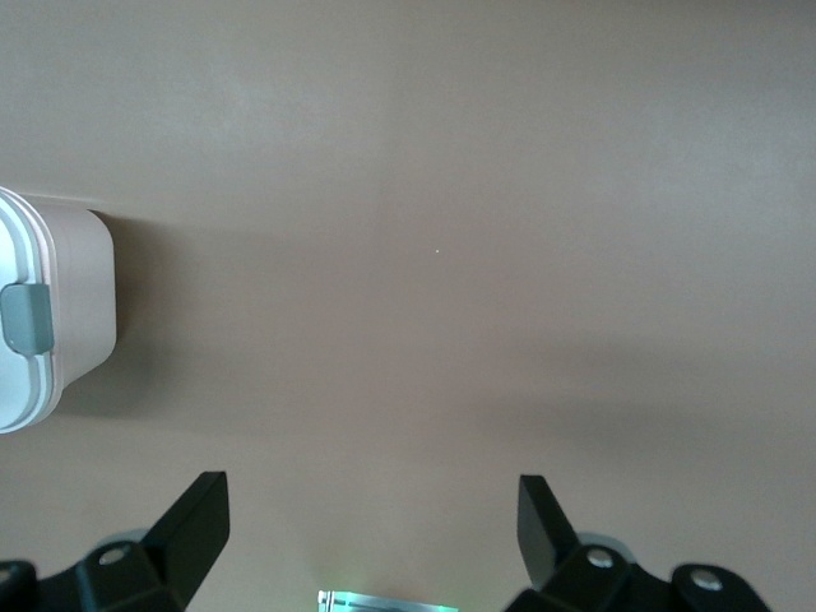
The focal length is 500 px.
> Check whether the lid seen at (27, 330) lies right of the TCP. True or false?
False
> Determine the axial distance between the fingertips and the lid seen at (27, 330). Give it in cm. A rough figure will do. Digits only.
27
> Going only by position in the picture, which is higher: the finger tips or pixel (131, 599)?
The finger tips
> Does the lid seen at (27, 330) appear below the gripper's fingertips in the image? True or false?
False
